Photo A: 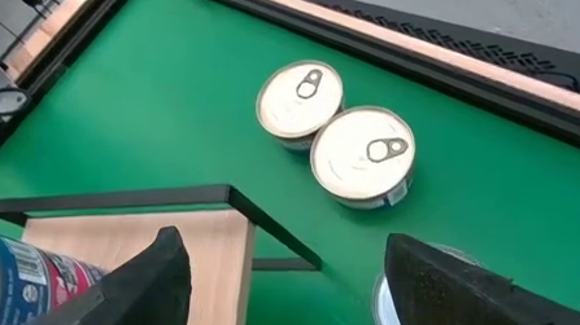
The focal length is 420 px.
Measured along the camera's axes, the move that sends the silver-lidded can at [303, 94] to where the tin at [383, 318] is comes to 4.5 centimetres right, 18.0 centimetres down and 10.1 centimetres back.
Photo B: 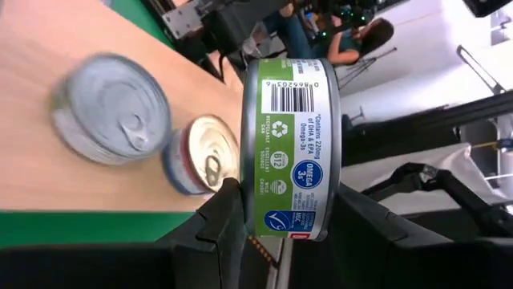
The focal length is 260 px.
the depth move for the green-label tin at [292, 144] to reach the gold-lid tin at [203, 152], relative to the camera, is farther
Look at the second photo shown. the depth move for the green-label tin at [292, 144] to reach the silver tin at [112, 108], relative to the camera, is farther
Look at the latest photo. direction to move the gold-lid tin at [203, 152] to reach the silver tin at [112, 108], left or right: left
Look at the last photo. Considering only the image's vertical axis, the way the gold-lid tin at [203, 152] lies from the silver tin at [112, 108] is down.
